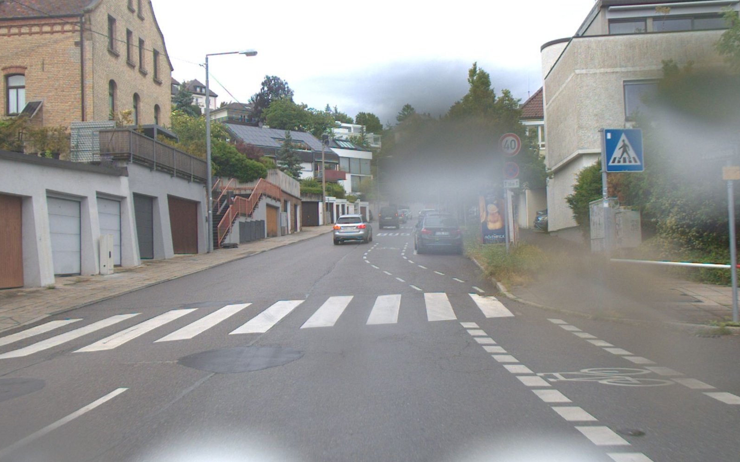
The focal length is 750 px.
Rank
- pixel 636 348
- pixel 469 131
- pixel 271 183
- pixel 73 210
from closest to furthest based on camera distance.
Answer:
1. pixel 636 348
2. pixel 73 210
3. pixel 469 131
4. pixel 271 183

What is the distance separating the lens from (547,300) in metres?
14.5

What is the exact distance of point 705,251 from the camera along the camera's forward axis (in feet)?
57.4

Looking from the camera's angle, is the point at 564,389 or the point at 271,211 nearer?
the point at 564,389

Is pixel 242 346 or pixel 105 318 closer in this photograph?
pixel 242 346

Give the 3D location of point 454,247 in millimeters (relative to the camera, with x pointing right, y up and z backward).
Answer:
(3344, -620, -29487)

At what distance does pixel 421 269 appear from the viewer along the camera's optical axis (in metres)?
22.8

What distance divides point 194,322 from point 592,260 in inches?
524

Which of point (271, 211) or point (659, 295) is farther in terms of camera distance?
point (271, 211)

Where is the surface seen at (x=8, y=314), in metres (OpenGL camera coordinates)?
(-7.11, -1.57, -14.68)

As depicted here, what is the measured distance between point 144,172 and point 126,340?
1683 cm

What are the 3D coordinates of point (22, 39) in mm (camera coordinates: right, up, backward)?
(-16041, 8416, -34293)

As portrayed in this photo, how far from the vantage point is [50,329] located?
12971 millimetres

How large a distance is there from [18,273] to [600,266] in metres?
15.2

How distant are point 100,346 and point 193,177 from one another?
22.1m

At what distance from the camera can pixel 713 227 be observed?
61.1ft

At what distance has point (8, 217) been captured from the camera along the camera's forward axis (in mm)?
18403

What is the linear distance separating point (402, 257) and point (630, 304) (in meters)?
14.4

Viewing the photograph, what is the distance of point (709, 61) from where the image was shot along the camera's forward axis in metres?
27.9

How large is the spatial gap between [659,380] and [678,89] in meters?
16.7

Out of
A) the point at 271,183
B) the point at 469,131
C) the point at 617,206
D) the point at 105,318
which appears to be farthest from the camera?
the point at 271,183

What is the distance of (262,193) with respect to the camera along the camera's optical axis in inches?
1789

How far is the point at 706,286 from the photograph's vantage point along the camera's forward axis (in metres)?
15.5
